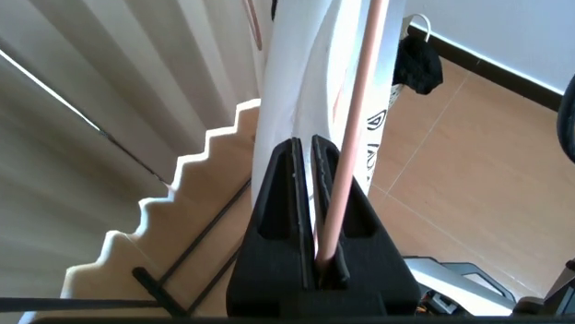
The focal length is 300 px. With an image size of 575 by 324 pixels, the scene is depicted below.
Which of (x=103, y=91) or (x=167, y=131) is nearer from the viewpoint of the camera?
(x=103, y=91)

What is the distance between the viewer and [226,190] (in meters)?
1.30

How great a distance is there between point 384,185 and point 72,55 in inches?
46.05

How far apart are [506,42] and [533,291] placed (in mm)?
1032

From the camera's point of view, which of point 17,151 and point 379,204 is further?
point 379,204

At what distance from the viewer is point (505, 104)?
1445 millimetres

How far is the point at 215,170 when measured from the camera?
1.34 m

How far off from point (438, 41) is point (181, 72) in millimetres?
1286

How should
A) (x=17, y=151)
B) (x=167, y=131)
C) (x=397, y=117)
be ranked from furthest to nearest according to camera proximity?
(x=397, y=117)
(x=167, y=131)
(x=17, y=151)

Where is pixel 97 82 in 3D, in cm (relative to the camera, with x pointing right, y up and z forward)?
(-48.8, 20.3, 75.0)

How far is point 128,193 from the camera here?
109.4cm

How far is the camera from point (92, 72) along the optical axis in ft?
2.38

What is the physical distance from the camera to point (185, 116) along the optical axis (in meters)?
1.09

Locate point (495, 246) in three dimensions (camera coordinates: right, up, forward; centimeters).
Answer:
(81.5, -33.0, 117.9)

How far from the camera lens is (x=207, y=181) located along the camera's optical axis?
131.8cm

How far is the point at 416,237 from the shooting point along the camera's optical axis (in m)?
1.21

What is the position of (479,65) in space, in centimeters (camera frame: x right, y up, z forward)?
(94.8, 47.8, 148.4)

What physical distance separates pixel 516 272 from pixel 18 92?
5.336 feet

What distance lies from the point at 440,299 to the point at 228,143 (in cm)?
101.9

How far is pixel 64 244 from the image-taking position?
38.18 inches

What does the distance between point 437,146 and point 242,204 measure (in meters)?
0.92

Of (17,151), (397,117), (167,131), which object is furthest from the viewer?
(397,117)
